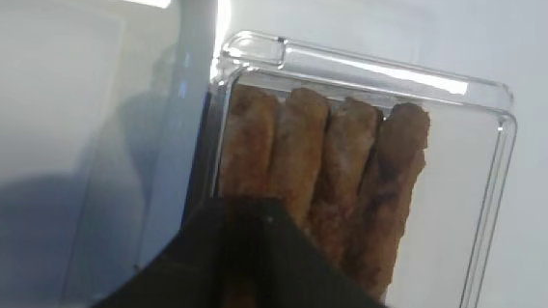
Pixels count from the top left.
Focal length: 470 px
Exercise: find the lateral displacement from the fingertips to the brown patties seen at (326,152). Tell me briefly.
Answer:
Roughly 0.030 meters to the right.
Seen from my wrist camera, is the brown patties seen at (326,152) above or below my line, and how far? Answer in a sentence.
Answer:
Nudge it 0.004 meters up.
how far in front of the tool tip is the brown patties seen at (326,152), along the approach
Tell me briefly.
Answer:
Still 0.045 meters.
